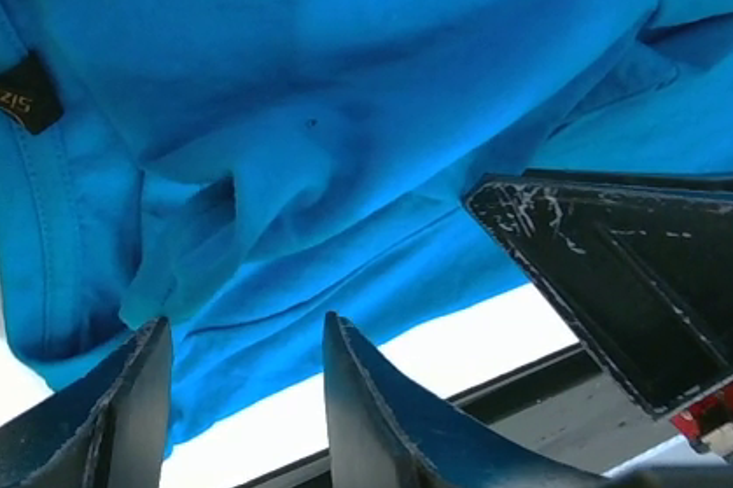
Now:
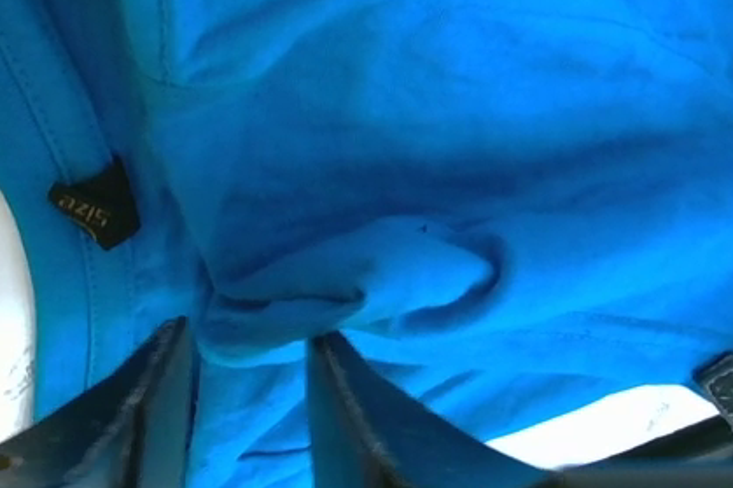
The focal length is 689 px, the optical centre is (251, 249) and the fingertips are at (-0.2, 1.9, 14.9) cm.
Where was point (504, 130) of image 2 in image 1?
out of view
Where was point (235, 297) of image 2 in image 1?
[161, 178]
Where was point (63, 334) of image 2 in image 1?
[15, 222]
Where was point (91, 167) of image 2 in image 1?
[9, 59]
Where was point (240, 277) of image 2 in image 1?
[158, 151]
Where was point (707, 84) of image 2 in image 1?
out of view
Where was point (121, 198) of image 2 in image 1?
[40, 86]
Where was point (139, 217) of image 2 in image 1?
[60, 105]
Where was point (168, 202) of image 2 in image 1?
[82, 88]
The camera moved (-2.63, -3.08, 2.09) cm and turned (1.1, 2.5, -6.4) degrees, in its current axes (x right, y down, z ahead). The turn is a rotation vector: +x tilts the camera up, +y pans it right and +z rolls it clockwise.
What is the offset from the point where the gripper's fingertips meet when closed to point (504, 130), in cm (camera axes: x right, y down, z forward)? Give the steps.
Match in image 1: out of view, so can't triangulate
Depth ~ 16.0 cm
Right of the camera = (x - centre x) * depth / focal length = (504 - 251) * 16.0 / 689 = 5.9 cm
Down from the camera = (y - centre y) * depth / focal length = (130 - 249) * 16.0 / 689 = -2.8 cm
Offset = (right, down, depth) - fingertips = (5.9, -2.8, 16.0) - (-0.2, 1.9, 14.9) = (6.1, -4.7, 1.1) cm
Between the fingers? no
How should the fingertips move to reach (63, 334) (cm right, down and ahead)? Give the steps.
Match in image 1: (15, 222)
Lens distortion: small
Corrected for the turn = (15, 222) rotated by (-1.1, -2.5, 6.4) degrees = (-15, 207)
Parallax in y = 207 - 334 = -127 px
Pixels from centre = 207 - 249 = -42 px
Depth = (focal length * move down - pixels from centre * move ahead) / parallax = (689 * (-3.08) - (-42) * 2.09) / (-127) = (-2122.12 - (-87.78)) / (-127) = -2034.34 / (-127) = 16.0 cm
Right of the camera = (x - centre x) * depth / focal length = (63 - 251) * 16.0 / 689 = -4.4 cm
Down from the camera = (y - centre y) * depth / focal length = (334 - 249) * 16.0 / 689 = 2.0 cm
Offset = (right, down, depth) - fingertips = (-4.4, 2.0, 16.0) - (-0.2, 1.9, 14.9) = (-4.2, 0.1, 1.1) cm
Between the fingers? maybe
